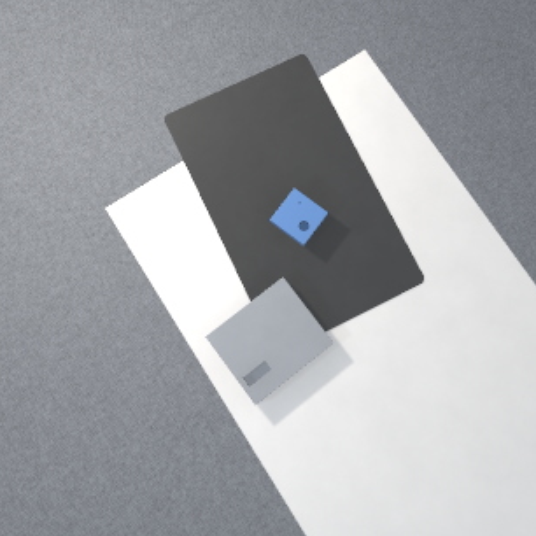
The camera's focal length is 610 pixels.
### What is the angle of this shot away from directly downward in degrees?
6 degrees

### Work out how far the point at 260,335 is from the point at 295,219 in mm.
196 millimeters

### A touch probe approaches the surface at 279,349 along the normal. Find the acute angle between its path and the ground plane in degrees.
90 degrees

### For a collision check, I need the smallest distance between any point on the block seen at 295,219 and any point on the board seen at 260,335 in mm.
62 millimeters

